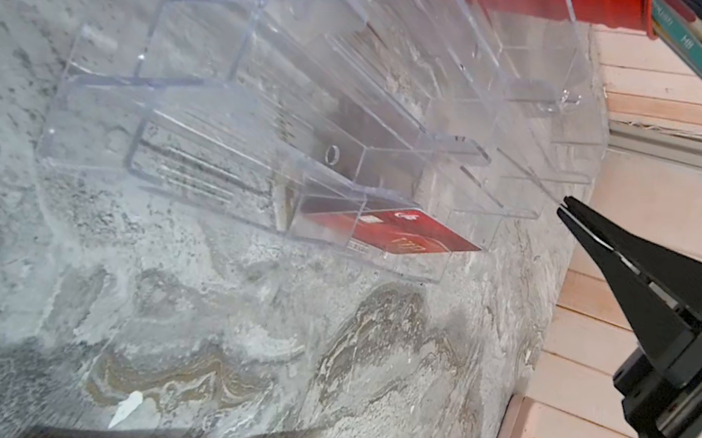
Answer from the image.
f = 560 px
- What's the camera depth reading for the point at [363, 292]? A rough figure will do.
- 31 centimeters
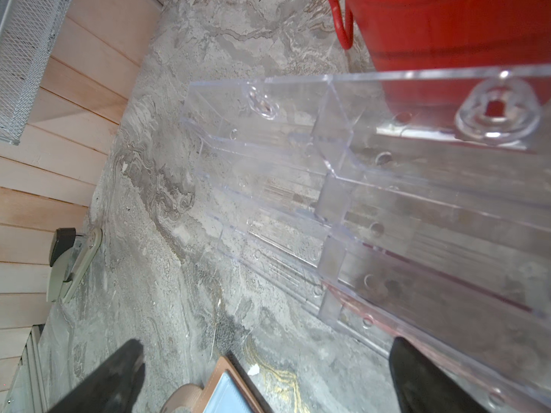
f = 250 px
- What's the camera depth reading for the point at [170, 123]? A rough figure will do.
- 37 centimeters
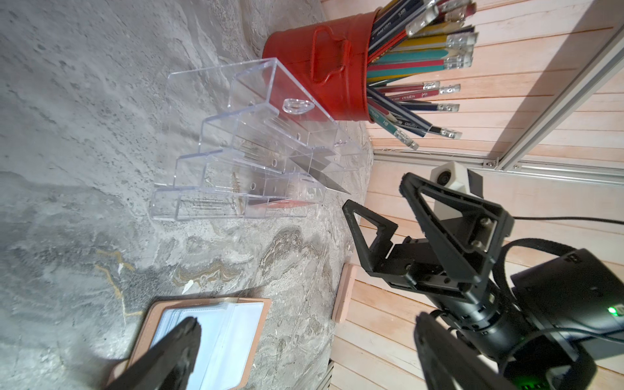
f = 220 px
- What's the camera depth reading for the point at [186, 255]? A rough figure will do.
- 20 centimeters
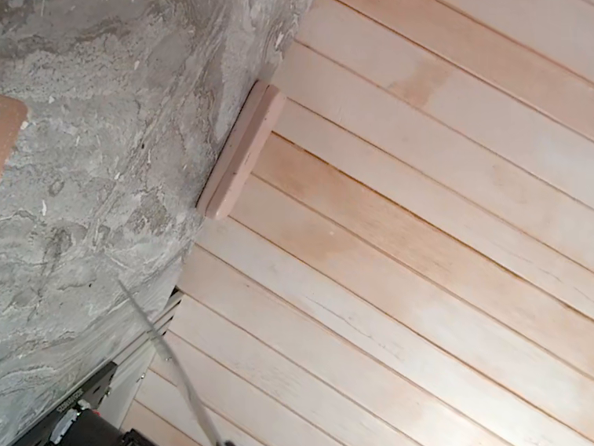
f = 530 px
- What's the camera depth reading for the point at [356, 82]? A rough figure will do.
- 75 centimeters
